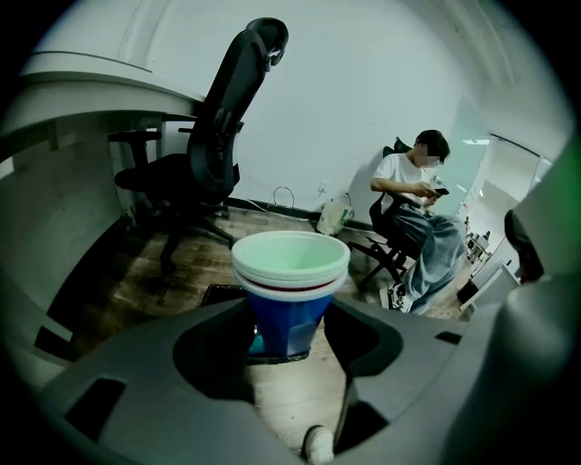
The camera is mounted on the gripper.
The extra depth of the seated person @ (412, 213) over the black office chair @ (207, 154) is 19 cm.
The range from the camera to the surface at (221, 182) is 55 cm.
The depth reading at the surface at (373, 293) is 84 cm.
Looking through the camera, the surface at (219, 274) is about 66 cm away.
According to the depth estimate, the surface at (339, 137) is 97 cm from the camera.
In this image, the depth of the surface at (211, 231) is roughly 76 cm.
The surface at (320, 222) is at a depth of 122 cm.
